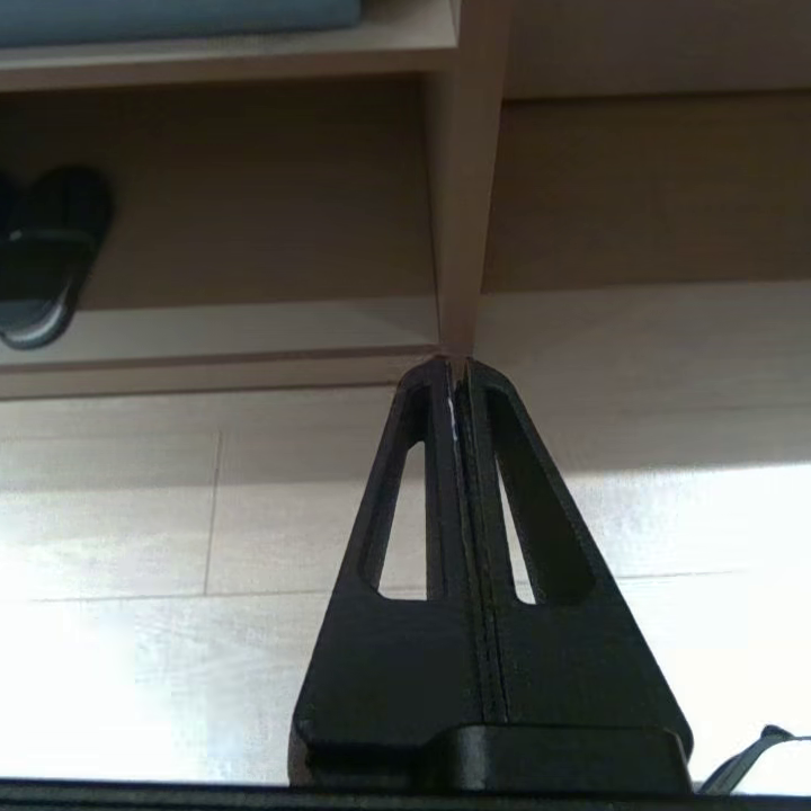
The span of the slipper at (59,223) from edge to edge is 10.4 cm.
